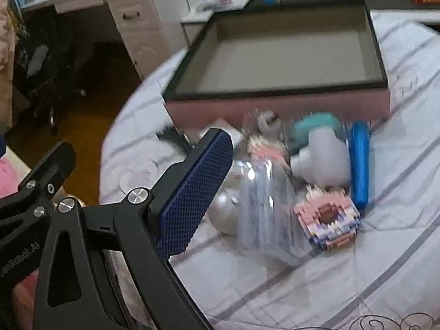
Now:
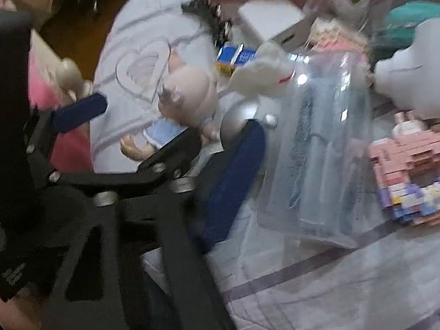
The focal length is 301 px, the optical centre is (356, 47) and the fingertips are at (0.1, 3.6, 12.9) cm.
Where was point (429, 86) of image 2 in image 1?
[321, 169]
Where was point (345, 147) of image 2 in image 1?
[276, 208]
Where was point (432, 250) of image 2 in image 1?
[345, 260]
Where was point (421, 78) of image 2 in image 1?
[316, 165]
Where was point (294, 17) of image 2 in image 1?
[237, 136]
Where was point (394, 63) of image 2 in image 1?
[299, 157]
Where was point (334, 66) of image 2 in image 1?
[263, 166]
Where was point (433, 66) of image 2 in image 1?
[321, 157]
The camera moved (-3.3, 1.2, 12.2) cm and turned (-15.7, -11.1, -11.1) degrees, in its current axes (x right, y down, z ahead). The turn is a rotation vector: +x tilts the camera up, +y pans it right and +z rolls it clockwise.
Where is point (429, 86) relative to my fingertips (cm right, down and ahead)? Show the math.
Match in image 1: (321, 169)
Lens distortion: too large to triangulate
Depth by eye ≈ 15.6 cm
Right of the camera = (x - centre x) * depth / focal length = (429 - 356) * 15.6 / 301 = 3.8 cm
Down from the camera = (y - centre y) * depth / focal length = (86 - 47) * 15.6 / 301 = 2.0 cm
Offset = (right, down, depth) - fingertips = (3.8, 2.0, 15.6) - (0.1, 3.6, 12.9) = (3.7, -1.6, 2.7) cm
Would the fingertips close on that exact spot? no
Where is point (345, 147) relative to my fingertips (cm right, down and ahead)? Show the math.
Match in image 1: (276, 208)
Lens distortion: too large to triangulate
Depth by eye ≈ 12.4 cm
Right of the camera ≈ -0.4 cm
Down from the camera ≈ 4.3 cm
Offset = (right, down, depth) - fingertips = (-0.4, 4.3, 12.4) - (0.1, 3.6, 12.9) = (-0.5, 0.7, -0.5) cm
Would the fingertips close on that exact spot? yes
